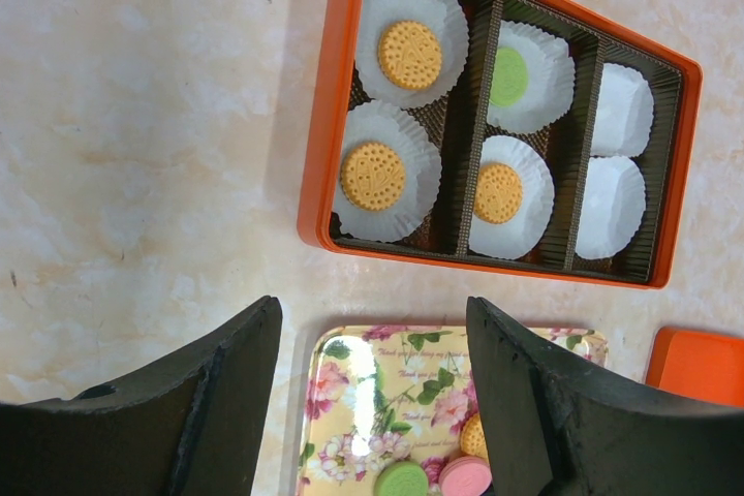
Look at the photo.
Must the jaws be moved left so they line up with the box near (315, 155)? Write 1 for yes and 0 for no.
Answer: 1
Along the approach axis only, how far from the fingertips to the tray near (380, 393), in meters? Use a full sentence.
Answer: The gripper's remaining advance to be level with the tray near (380, 393) is 0.056 m.
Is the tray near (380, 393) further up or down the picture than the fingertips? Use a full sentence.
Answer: In the picture, the tray near (380, 393) appears further down.
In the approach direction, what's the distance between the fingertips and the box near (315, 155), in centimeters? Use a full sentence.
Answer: Along where the gripper points, the separation between its tips and the box near (315, 155) is 15.2 cm.
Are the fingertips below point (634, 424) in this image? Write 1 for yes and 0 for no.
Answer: 0.
